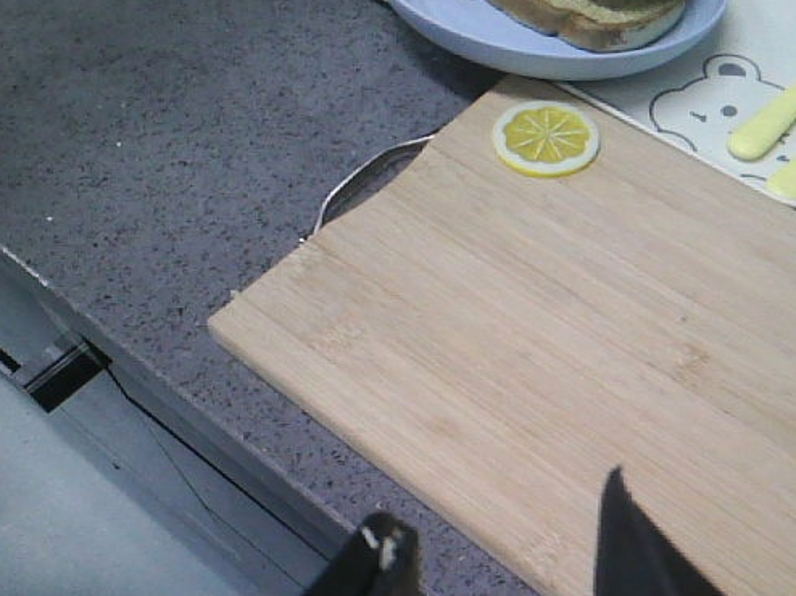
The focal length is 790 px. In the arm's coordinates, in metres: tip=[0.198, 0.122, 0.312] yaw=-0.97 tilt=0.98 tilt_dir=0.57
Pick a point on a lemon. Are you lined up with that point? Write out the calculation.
Lemon: at (542, 137)
Where the gripper would land if it went straight down: below the image
Offset right in the image ~ 0.032 m
Offset up in the image ~ 0.304 m
Image right, in the arm's axes = (cos(yaw), sin(yaw)) = (cos(-0.97), sin(-0.97)) = (0.565, -0.825)
Image up, in the arm's axes = (-sin(yaw), cos(yaw)) = (0.825, 0.565)
Move = offset right * image right + offset up * image up = 0.032 * (0.565, -0.825) + 0.304 * (0.825, 0.565) = (0.269, 0.145) m
Goal = tip + move = (0.198, 0.122) + (0.269, 0.145) = (0.467, 0.267) m
Length of the move = sqrt(0.269**2 + 0.145**2) = 0.306 m
Lined up (within 0.02 m)? 0.306 >= 0.02, so no
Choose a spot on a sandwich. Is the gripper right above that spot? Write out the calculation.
Sandwich: at (606, 16)
Where the gripper would land if it went straight down: below the image
Offset right in the image ~ 0.073 m
Offset up in the image ~ 0.384 m
Image right, in the arm's axes = (cos(yaw), sin(yaw)) = (cos(-0.97), sin(-0.97)) = (0.565, -0.825)
Image up, in the arm's axes = (-sin(yaw), cos(yaw)) = (0.825, 0.565)
Move = offset right * image right + offset up * image up = 0.073 * (0.565, -0.825) + 0.384 * (0.825, 0.565) = (0.358, 0.157) m
Goal = tip + move = (0.198, 0.122) + (0.358, 0.157) = (0.556, 0.279) m
Length of the move = sqrt(0.358**2 + 0.157**2) = 0.391 m
Lined up (within 0.02 m)? 0.391 >= 0.02, so no
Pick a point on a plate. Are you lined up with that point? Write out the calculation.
Plate: at (477, 44)
Where the gripper would land if it went straight down: below the image
Offset right in the image ~ -0.002 m
Offset up in the image ~ 0.343 m
Image right, in the arm's axes = (cos(yaw), sin(yaw)) = (cos(-0.97), sin(-0.97)) = (0.565, -0.825)
Image up, in the arm's axes = (-sin(yaw), cos(yaw)) = (0.825, 0.565)
Move = offset right * image right + offset up * image up = -0.002 * (0.565, -0.825) + 0.343 * (0.825, 0.565) = (0.282, 0.195) m
Goal = tip + move = (0.198, 0.122) + (0.282, 0.195) = (0.480, 0.317) m
Length of the move = sqrt(0.282**2 + 0.195**2) = 0.343 m
Lined up (within 0.02 m)? 0.343 >= 0.02, so no
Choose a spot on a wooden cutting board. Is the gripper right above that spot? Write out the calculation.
Wooden cutting board: at (509, 335)
Where the gripper would land if it went straight down: below the image
Offset right in the image ~ 0.013 m
Offset up in the image ~ 0.176 m
Image right, in the arm's axes = (cos(yaw), sin(yaw)) = (cos(-0.97), sin(-0.97)) = (0.565, -0.825)
Image up, in the arm's axes = (-sin(yaw), cos(yaw)) = (0.825, 0.565)
Move = offset right * image right + offset up * image up = 0.013 * (0.565, -0.825) + 0.176 * (0.825, 0.565) = (0.153, 0.089) m
Goal = tip + move = (0.198, 0.122) + (0.153, 0.089) = (0.351, 0.211) m
Length of the move = sqrt(0.153**2 + 0.089**2) = 0.177 m
Lined up (within 0.02 m)? 0.177 >= 0.02, so no
